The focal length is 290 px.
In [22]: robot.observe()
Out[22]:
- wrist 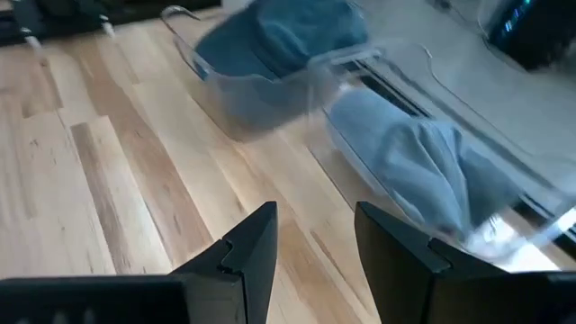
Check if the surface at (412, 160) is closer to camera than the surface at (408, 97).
Yep
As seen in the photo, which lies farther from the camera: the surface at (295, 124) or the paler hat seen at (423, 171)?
surface at (295, 124)
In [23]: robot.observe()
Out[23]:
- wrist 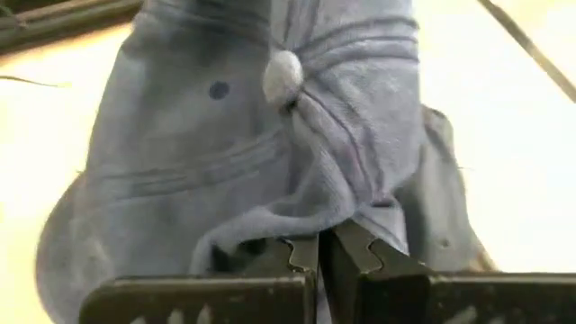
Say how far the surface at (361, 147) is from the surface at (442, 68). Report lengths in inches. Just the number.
9.6
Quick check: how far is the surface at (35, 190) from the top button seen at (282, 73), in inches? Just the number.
10.0
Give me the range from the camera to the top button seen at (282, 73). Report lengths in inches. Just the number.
3.4
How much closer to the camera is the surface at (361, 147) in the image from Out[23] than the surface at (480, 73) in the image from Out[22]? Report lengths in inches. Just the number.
82.1
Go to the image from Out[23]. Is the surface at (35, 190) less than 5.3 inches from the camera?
Nope
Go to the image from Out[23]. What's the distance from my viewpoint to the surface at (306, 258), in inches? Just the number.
2.5
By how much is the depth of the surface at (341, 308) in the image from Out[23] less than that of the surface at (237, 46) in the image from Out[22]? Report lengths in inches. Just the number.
10.9
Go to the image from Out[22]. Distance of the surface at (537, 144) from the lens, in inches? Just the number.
69.1
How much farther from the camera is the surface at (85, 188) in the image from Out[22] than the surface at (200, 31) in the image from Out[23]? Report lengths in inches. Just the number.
7.2
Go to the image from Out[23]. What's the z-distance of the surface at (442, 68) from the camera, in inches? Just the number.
10.9
